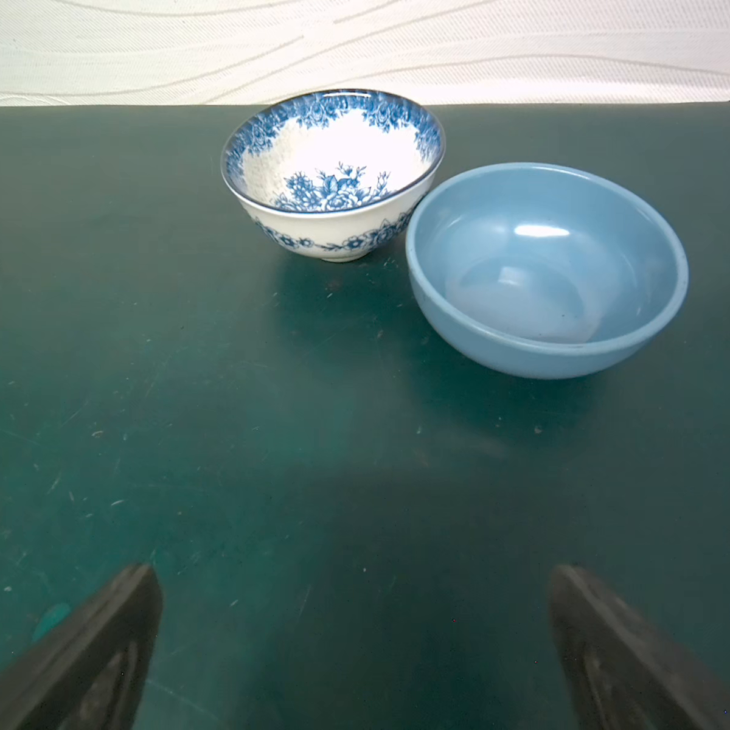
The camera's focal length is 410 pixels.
sideways and up-down gripper shift to the blue-and-white bowl near x=331, y=163 = 1 centimetre left / 7 centimetres up
EE vertical move in image to aim at the plain blue bowl near x=550, y=275 = Up
side shift to align with the plain blue bowl near x=550, y=275 = 11 centimetres right
the blue-and-white bowl near x=331, y=163 ahead of fingertips along the gripper's pointing direction = 23 centimetres
